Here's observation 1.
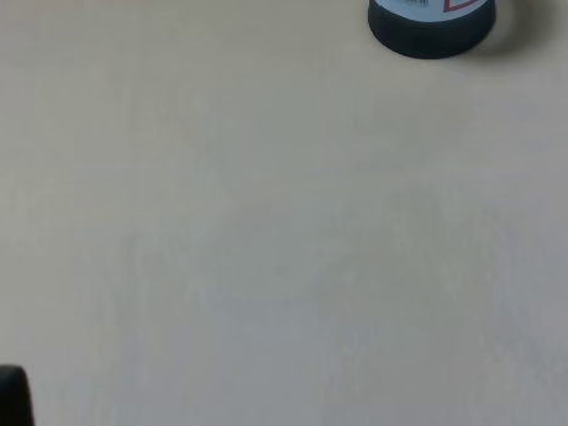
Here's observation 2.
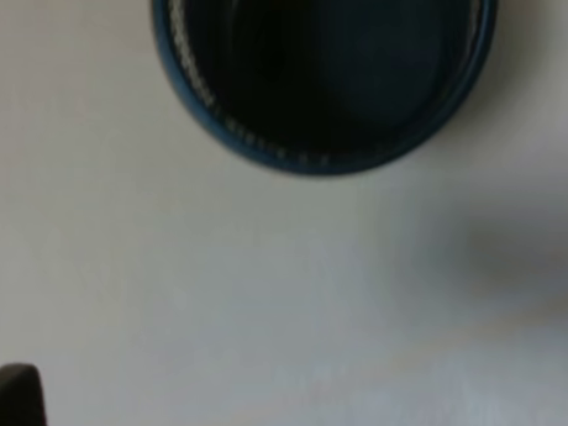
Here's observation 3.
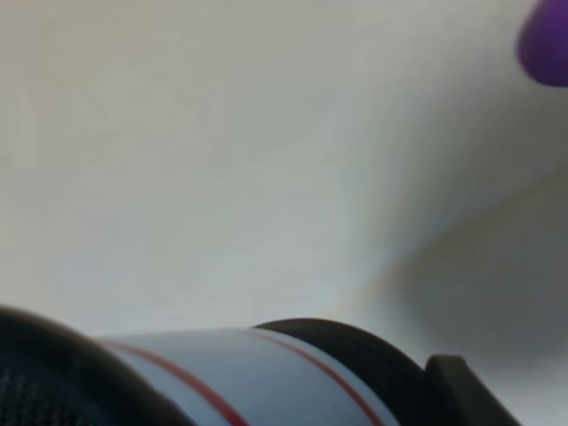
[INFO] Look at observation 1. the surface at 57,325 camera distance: 39.6 cm
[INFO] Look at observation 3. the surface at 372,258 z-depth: 26.6 cm
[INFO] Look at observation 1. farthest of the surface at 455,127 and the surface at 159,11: The surface at 159,11
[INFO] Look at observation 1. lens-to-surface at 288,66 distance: 47.3 cm
